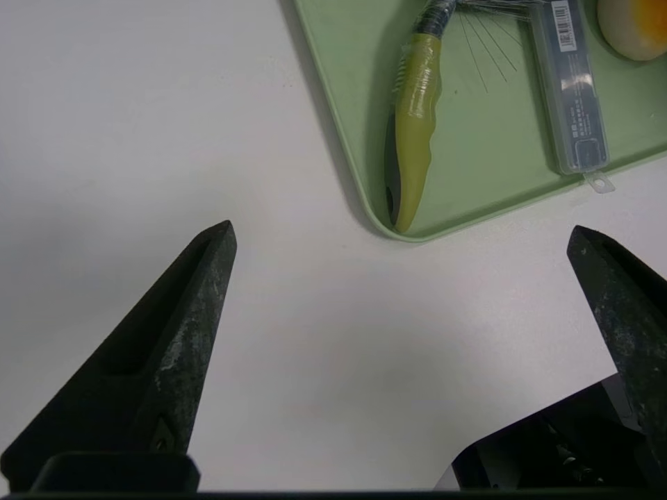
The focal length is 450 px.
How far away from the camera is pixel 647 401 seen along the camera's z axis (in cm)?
8.6

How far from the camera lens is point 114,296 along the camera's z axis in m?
0.265

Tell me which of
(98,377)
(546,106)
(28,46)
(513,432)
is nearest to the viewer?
(98,377)

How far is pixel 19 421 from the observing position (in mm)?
257

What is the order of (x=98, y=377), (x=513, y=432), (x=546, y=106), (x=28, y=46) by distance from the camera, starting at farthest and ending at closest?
(x=513, y=432) > (x=546, y=106) > (x=28, y=46) > (x=98, y=377)

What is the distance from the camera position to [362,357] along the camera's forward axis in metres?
0.286

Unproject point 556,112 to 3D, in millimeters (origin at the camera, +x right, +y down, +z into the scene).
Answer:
(151, -93, 292)

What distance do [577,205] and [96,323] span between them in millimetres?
323

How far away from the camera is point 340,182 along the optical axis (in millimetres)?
285

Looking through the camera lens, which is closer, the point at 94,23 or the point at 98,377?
the point at 98,377

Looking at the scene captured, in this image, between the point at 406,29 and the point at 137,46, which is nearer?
the point at 137,46

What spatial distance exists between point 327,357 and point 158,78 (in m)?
0.196

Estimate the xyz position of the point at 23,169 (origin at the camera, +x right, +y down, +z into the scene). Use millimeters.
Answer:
(-171, -44, 259)

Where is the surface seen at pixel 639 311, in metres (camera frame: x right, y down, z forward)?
(0.064, 0.013, 0.088)

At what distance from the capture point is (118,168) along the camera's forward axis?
26.6 cm

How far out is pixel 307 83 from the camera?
0.928ft

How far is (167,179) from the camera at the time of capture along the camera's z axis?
27.0cm

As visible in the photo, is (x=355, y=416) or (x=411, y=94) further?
(x=355, y=416)

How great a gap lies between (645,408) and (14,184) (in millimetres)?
303

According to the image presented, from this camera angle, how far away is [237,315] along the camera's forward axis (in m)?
0.275

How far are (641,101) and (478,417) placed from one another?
0.860ft

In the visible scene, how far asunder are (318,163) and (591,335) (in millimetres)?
231

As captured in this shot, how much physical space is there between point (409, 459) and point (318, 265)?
0.142 m
